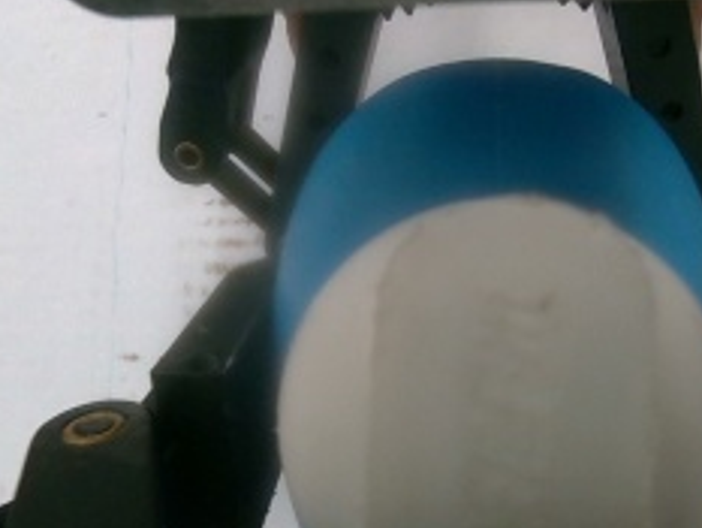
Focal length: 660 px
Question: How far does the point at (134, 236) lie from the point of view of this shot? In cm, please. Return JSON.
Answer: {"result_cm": 34.4}

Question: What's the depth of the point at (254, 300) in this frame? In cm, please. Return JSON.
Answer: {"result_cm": 10.9}

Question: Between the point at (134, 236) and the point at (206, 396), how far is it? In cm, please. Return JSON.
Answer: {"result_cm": 27.1}

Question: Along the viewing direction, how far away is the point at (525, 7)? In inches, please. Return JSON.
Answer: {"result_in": 12.2}

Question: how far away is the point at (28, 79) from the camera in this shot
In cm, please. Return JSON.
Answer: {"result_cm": 36.1}

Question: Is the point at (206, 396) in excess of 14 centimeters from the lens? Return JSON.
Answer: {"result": false}

